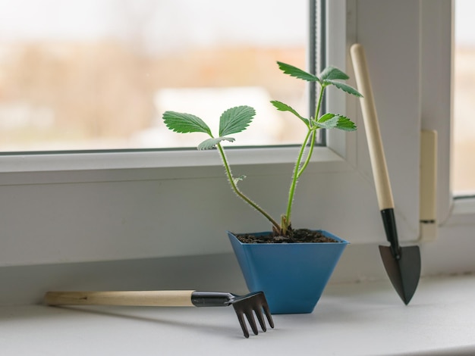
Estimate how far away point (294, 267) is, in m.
0.76
